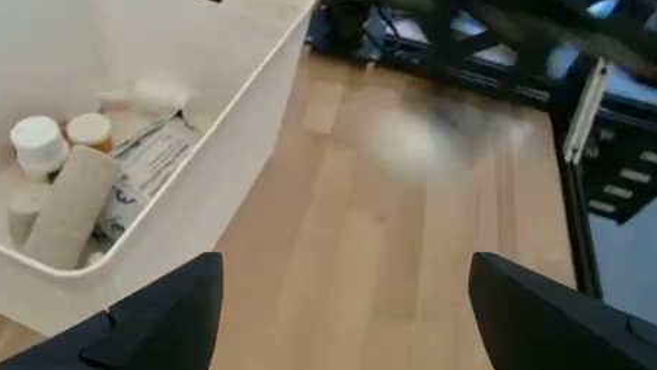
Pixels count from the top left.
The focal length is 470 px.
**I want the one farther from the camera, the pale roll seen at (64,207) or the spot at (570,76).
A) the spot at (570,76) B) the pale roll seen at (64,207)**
A

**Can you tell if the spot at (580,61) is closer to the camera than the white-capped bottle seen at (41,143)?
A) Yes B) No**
B

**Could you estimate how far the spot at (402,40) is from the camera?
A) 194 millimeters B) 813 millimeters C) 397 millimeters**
B

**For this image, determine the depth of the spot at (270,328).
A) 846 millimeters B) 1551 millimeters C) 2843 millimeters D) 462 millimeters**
D

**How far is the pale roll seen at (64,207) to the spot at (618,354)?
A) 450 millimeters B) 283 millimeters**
A

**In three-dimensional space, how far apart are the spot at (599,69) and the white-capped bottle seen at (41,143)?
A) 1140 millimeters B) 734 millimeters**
B

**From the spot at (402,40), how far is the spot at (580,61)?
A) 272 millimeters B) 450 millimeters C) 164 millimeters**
A

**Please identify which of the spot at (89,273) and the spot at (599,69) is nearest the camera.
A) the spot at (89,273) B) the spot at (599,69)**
A

